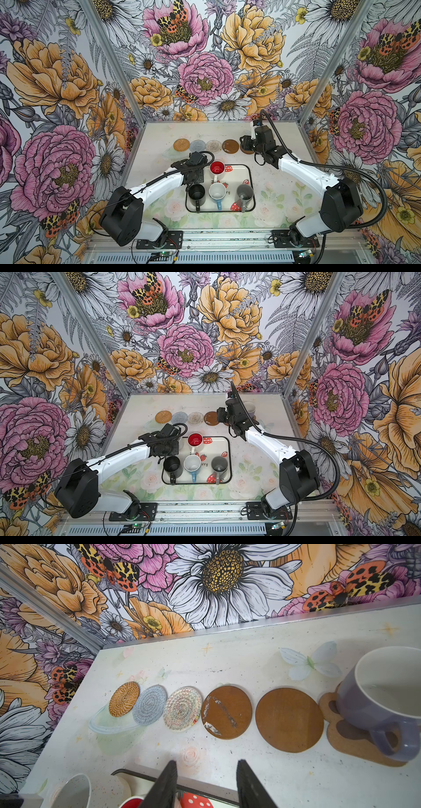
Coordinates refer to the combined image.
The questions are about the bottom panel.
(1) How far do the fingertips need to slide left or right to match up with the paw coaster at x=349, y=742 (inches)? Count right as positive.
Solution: 8.8
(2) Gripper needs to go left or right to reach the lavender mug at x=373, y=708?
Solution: right
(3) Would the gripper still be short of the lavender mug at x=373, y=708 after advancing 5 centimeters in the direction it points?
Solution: yep
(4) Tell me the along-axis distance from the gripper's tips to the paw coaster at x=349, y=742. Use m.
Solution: 0.101
